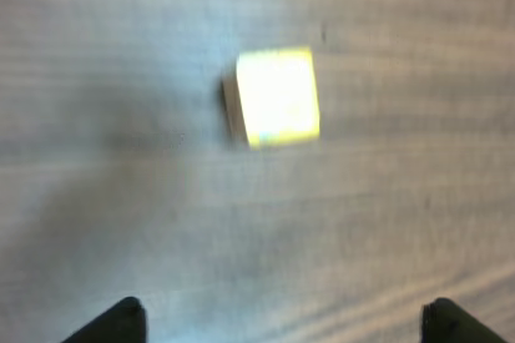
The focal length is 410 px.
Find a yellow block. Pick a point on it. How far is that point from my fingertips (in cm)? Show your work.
Where the fingertips would meet: at (276, 320), depth ~ 9.5 cm
Yellow block: at (274, 75), depth ~ 15.0 cm
Ahead = object depth - fingertip depth = 15.0 - 9.5 = 5.5 cm
Right of the fingertips ~ -0.1 cm
Down from the fingertips ~ -7.1 cm
Distance = sqrt(ahead**2 + right**2 + down**2) = sqrt(5.5**2 + (-0.1)**2 + (-7.1)**2) = 9.0 cm
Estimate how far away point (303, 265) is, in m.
0.196
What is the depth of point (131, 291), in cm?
17.4
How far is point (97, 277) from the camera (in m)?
0.169
